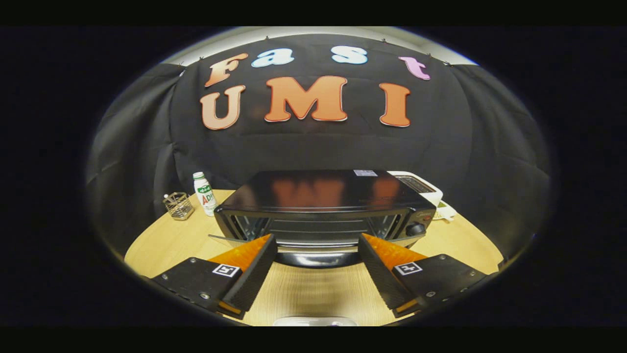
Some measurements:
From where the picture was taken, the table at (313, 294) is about 0.220m away.
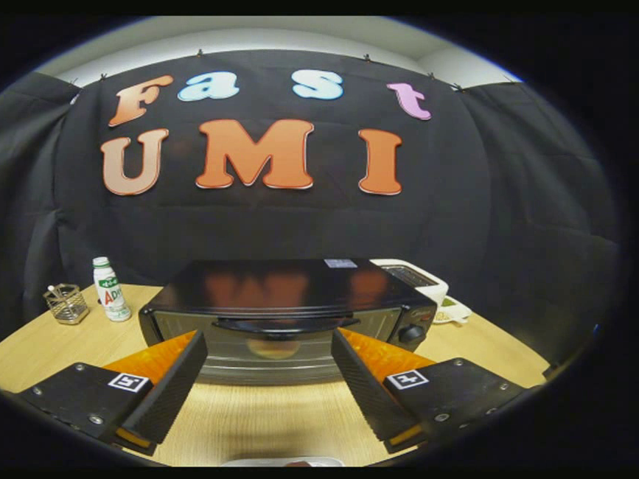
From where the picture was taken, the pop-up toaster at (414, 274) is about 0.490m away.
